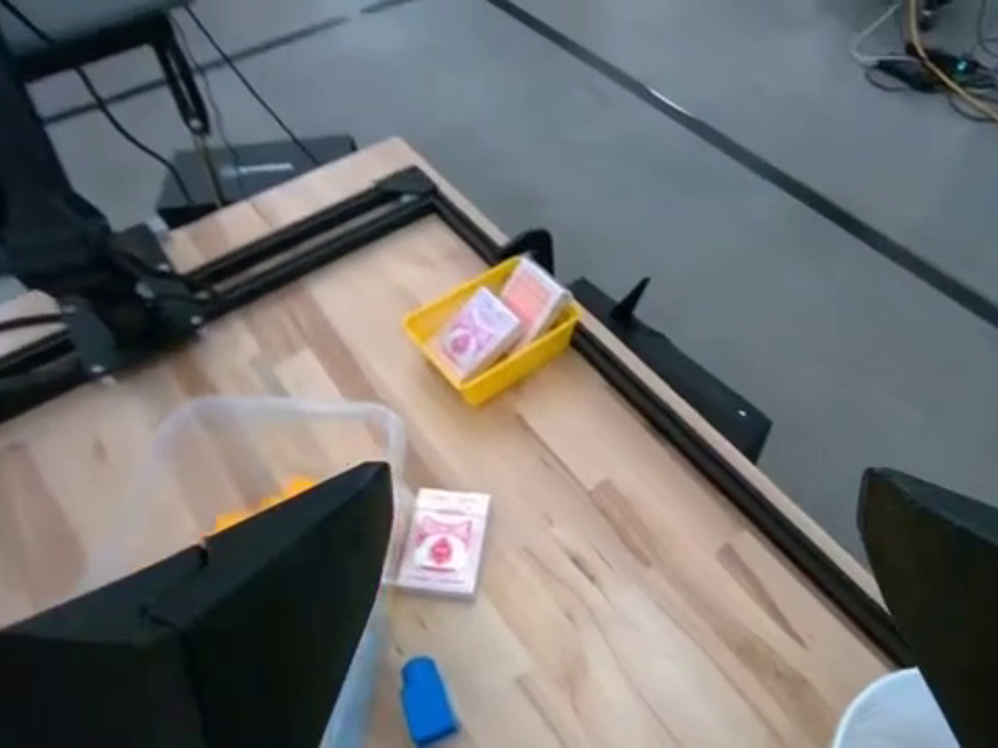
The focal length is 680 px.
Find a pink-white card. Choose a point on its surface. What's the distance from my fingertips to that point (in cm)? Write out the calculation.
Where the fingertips would meet: at (632, 491), depth ~ 10.9 cm
Pink-white card: at (448, 526), depth ~ 59.7 cm
Ahead = object depth - fingertip depth = 59.7 - 10.9 = 48.8 cm
Right of the fingertips ~ -11.5 cm
Down from the fingertips ~ 11.4 cm
Total distance = sqrt(ahead**2 + right**2 + down**2) = sqrt(48.8**2 + (-11.5)**2 + 11.4**2) = 51.4 cm
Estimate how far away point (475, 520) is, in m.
0.60
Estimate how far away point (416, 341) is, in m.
0.68
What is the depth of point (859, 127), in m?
2.43
